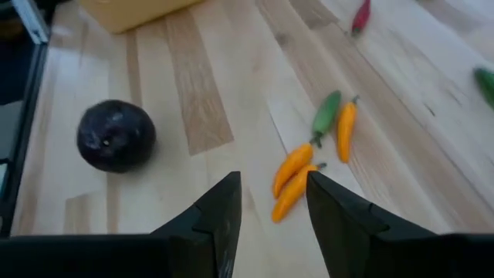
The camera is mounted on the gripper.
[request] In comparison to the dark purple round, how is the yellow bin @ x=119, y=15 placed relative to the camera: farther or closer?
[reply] Farther.
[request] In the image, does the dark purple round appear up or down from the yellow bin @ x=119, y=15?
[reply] Down.
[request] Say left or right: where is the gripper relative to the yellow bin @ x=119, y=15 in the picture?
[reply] Right.
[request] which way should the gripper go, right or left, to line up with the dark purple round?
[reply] Left.
